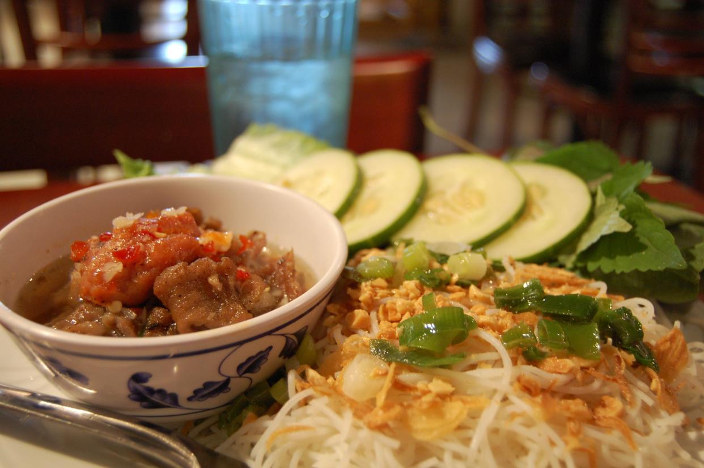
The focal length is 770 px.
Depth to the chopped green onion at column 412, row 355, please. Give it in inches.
8.7
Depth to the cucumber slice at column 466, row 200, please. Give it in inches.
11.9
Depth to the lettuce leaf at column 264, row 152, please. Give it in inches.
14.8
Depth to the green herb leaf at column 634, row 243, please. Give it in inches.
10.9
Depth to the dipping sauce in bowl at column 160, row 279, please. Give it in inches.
8.7
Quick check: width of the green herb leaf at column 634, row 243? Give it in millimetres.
35
